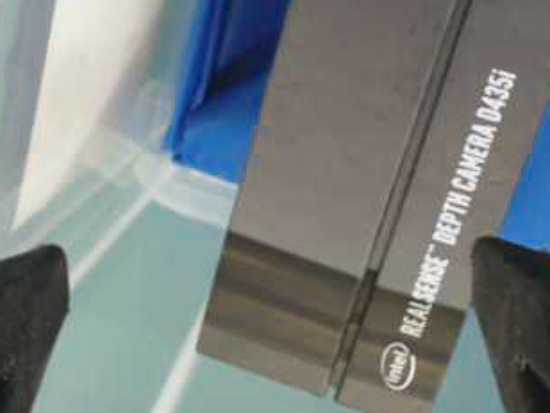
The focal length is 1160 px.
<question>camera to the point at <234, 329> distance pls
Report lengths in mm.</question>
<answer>Around 252 millimeters</answer>
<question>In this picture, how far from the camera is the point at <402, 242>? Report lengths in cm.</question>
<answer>Around 23.6 centimeters</answer>
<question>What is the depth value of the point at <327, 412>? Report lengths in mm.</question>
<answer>Around 294 millimeters</answer>
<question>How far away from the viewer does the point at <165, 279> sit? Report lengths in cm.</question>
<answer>Around 30.8 centimeters</answer>
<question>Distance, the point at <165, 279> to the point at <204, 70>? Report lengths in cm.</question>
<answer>Around 5.8 centimeters</answer>
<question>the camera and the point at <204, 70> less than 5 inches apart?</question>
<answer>No</answer>
